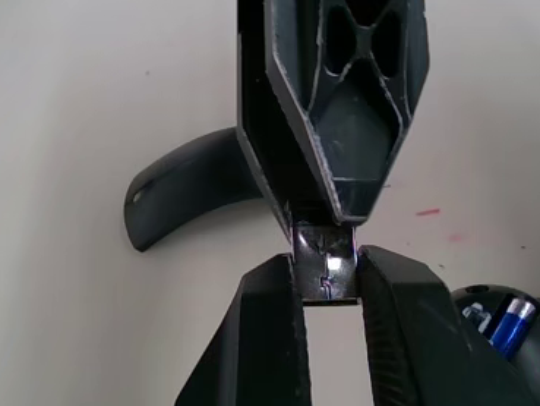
Euclidean distance the blue battery at column 508, row 329 to the receiver at column 325, row 263	15 cm.
extra depth of the spot at column 176, row 226 over the receiver at column 325, row 263	22 cm.
estimated depth of the blue battery at column 508, row 329	21 cm.
